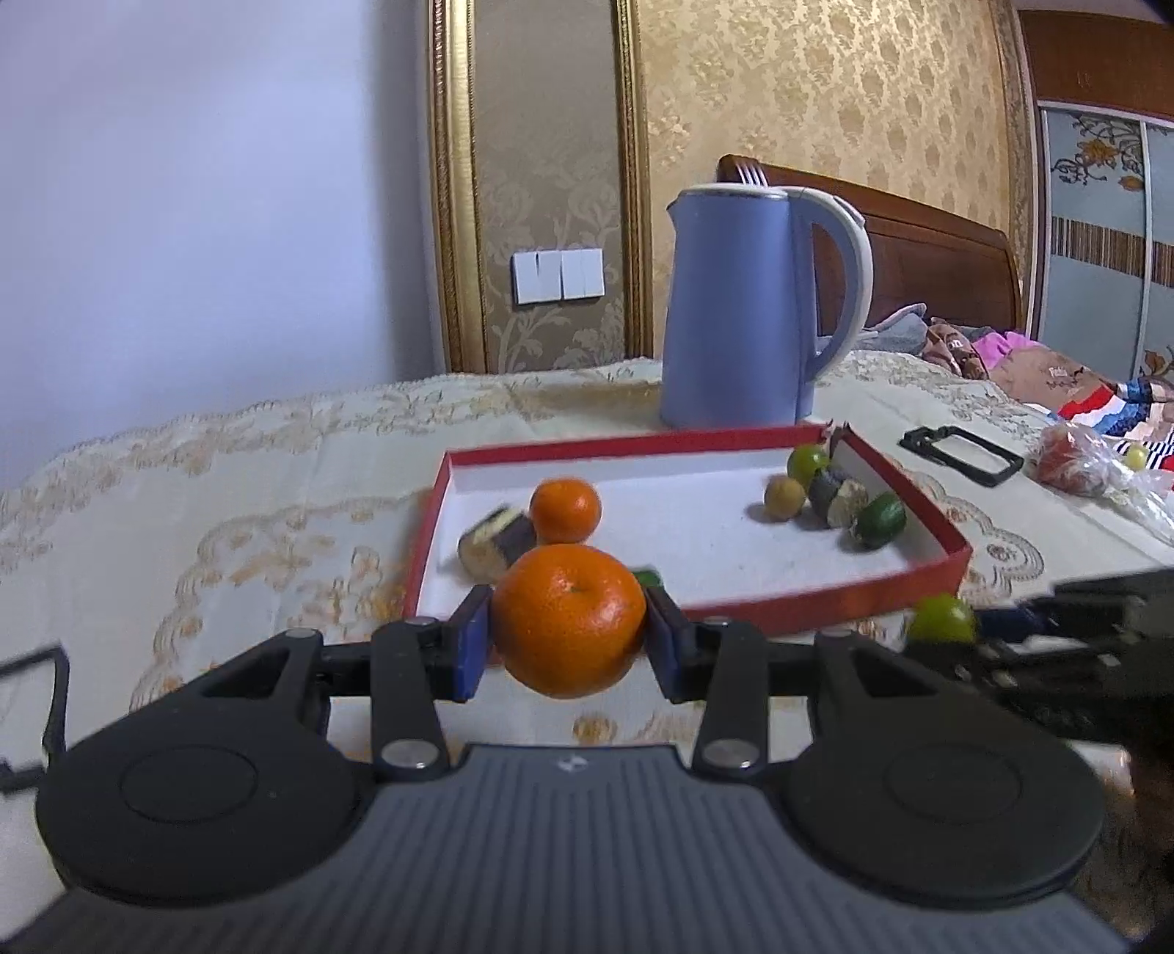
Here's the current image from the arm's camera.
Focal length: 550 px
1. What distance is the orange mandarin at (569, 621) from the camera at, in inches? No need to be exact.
The camera is separated from the orange mandarin at (569, 621) by 5 in.
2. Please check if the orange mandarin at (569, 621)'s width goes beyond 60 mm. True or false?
false
